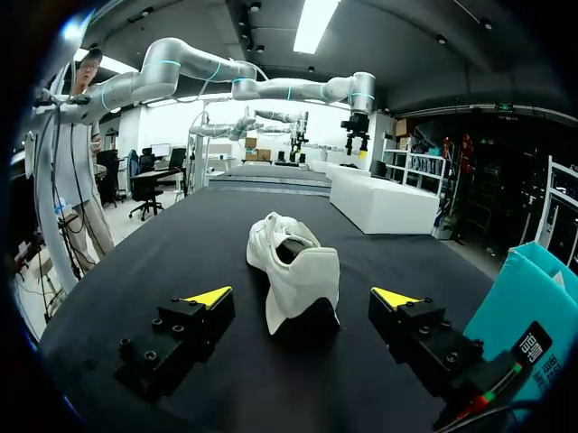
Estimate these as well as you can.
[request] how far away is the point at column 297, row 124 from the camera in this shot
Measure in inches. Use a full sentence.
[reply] The point at column 297, row 124 appears at a camera distance of 63.1 inches.
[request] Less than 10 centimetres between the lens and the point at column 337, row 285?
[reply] nope
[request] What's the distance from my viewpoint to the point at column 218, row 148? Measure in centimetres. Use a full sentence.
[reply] The z-distance from the camera to the point at column 218, row 148 is 422.2 centimetres.
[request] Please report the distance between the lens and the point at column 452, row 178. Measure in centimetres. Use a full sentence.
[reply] The z-distance from the camera to the point at column 452, row 178 is 245.6 centimetres.
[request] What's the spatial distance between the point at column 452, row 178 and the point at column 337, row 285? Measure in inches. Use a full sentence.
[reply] Going straight from the point at column 452, row 178 to the point at column 337, row 285 covers 137.9 inches.
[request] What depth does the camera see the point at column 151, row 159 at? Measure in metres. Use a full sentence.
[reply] From the lens, the point at column 151, row 159 is about 3.385 metres away.
